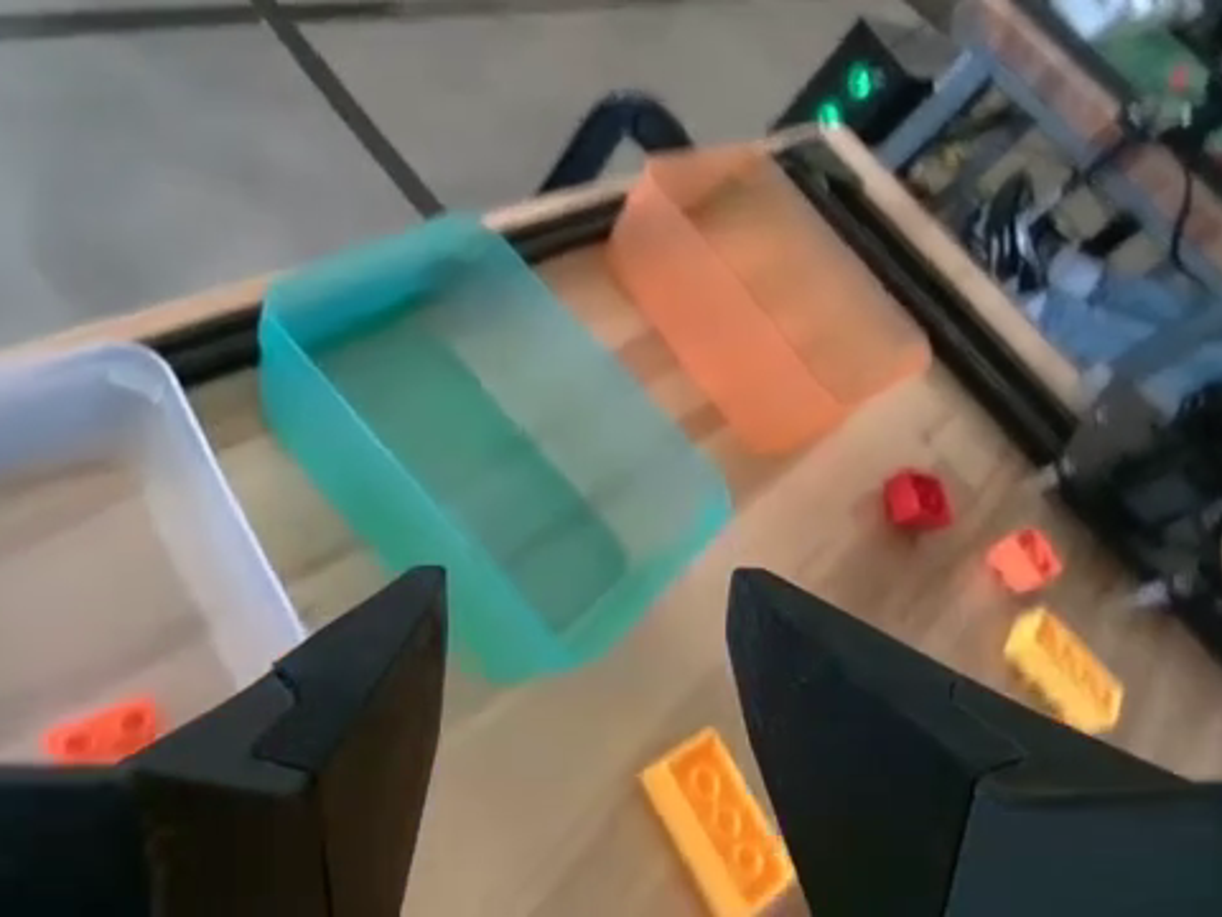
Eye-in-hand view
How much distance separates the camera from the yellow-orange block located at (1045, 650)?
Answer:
Looks like 478 mm.
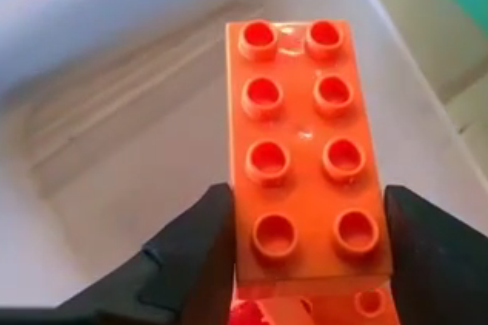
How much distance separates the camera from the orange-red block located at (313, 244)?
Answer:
Looks like 97 mm.
